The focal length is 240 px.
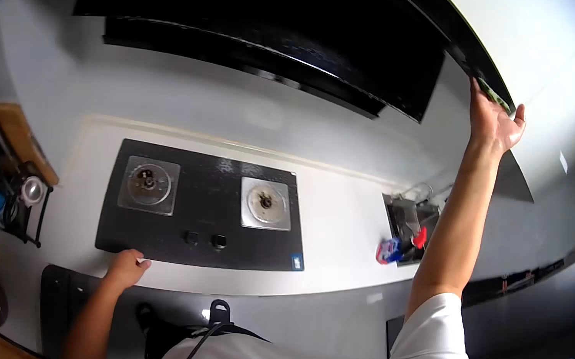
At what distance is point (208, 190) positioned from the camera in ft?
2.724

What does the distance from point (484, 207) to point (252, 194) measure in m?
0.783

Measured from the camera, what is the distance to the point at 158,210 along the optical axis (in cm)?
70.5

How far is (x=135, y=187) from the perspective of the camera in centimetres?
70.2

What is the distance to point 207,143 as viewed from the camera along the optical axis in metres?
0.887

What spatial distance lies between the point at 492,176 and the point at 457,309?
0.689 feet

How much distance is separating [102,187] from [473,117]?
1.024m

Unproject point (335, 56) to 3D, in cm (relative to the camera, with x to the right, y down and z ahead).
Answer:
(10.2, -25.5, 43.7)

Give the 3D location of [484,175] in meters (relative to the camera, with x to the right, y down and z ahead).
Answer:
(0.302, -0.005, 0.269)

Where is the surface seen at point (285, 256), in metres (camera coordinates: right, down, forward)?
(-0.007, 0.292, 0.863)

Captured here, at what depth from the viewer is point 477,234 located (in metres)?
0.275

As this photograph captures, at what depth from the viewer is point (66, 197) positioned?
578 mm

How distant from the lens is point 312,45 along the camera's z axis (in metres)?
0.414

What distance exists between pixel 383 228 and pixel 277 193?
2.076 feet

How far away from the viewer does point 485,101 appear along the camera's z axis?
0.278m

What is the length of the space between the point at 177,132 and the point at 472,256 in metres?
0.966

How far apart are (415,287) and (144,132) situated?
95.4 cm

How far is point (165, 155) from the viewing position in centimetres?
81.0
